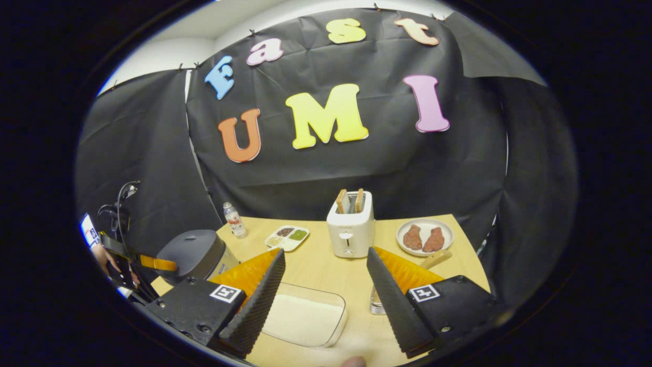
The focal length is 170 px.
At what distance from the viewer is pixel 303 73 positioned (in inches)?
26.48

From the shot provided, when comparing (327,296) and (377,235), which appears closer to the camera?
(327,296)

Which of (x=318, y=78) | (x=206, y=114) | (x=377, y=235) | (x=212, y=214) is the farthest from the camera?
(x=212, y=214)

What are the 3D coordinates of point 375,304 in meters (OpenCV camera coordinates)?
(0.102, 0.280, 0.250)

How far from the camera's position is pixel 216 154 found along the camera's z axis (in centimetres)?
85.0

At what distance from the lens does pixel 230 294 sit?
2.32 inches

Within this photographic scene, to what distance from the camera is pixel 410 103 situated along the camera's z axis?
23.81 inches

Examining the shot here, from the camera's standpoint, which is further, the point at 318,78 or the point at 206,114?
the point at 206,114

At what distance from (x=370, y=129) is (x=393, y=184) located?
0.300 m

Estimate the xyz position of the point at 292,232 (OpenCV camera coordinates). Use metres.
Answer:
(-0.142, 0.235, 0.690)

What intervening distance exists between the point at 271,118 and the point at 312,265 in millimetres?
762

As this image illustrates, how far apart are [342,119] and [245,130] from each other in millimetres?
521

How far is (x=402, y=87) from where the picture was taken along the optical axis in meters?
0.592

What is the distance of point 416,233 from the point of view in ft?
1.682

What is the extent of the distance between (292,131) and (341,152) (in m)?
0.264

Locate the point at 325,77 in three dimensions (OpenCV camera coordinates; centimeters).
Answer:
(-0.1, -56.8, 66.2)

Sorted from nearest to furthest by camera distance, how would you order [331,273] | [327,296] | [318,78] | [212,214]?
[327,296] → [331,273] → [318,78] → [212,214]

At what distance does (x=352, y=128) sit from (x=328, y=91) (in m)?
0.238

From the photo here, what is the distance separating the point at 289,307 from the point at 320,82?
96.2 centimetres

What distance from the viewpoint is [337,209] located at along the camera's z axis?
53.8 cm

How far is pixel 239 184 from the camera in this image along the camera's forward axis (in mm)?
914

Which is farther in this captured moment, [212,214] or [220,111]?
[212,214]

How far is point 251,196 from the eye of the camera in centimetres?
92.3
